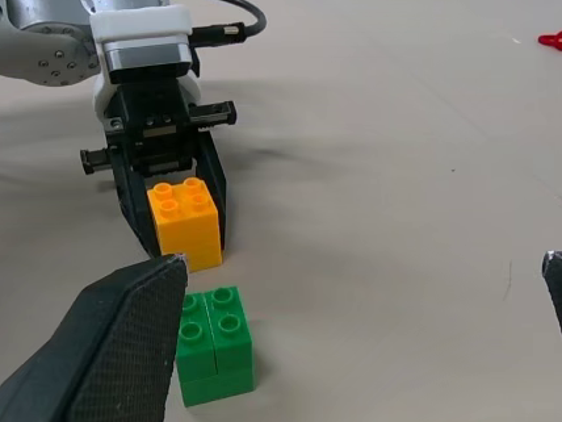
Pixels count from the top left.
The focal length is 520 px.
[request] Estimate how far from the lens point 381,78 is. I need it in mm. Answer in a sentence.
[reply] From the viewpoint of this photo, point 381,78 is 491 millimeters away.
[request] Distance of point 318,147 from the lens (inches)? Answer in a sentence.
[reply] Point 318,147 is at a depth of 15.2 inches.
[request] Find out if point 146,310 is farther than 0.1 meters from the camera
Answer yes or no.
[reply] no
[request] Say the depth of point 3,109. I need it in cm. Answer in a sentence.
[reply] The estimated depth of point 3,109 from the camera is 41.6 centimeters.
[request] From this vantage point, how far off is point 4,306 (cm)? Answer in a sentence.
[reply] The distance between the lens and point 4,306 is 26.3 centimeters.
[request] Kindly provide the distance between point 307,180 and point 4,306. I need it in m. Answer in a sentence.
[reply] As the crow flies, point 307,180 to point 4,306 is 0.190 meters.
